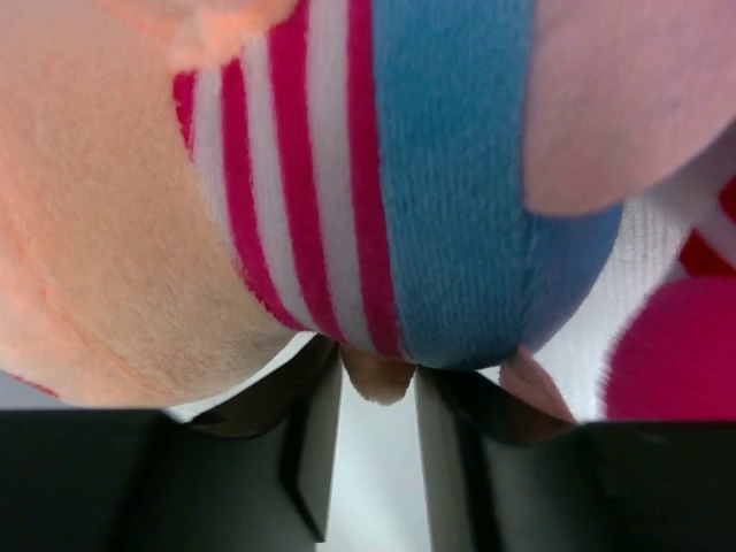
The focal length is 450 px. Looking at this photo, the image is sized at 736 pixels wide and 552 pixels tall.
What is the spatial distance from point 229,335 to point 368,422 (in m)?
0.132

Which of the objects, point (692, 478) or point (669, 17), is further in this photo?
point (669, 17)

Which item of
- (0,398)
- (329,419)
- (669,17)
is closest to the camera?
(669,17)

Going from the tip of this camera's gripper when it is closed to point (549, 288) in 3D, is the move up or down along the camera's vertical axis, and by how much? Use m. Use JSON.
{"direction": "up", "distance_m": 0.017}

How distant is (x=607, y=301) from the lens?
13.0 cm

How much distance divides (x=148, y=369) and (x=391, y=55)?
8.5cm

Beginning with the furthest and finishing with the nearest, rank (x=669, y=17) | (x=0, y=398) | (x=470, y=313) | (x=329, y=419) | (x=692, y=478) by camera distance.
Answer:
(x=0, y=398) → (x=329, y=419) → (x=470, y=313) → (x=669, y=17) → (x=692, y=478)

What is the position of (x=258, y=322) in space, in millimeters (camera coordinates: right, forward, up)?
(-25, 97, -10)

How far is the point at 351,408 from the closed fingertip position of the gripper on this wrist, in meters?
0.079

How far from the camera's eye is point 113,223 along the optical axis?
3.39 inches

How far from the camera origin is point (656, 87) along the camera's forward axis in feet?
0.205

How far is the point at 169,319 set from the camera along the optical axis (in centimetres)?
9.5

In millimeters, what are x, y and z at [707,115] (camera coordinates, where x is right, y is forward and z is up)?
(48, 64, 23)

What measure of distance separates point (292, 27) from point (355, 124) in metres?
0.017

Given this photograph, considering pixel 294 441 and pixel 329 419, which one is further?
pixel 329 419

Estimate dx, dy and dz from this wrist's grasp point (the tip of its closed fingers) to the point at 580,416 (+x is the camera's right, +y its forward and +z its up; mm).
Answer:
(72, 8, -30)

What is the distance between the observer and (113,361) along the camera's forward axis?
0.331ft

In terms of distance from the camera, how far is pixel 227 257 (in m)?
0.087

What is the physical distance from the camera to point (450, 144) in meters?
0.066

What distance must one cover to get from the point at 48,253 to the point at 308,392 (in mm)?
59

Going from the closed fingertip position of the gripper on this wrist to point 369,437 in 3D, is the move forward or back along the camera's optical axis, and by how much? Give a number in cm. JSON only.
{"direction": "forward", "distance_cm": 7.2}

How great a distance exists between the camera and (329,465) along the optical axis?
110 millimetres

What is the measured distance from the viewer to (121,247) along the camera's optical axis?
88 millimetres

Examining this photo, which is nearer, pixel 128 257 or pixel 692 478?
pixel 692 478

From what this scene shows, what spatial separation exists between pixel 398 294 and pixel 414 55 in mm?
38

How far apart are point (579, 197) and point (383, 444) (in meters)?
0.179

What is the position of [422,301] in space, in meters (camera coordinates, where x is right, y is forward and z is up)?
(0.009, 0.079, -0.004)
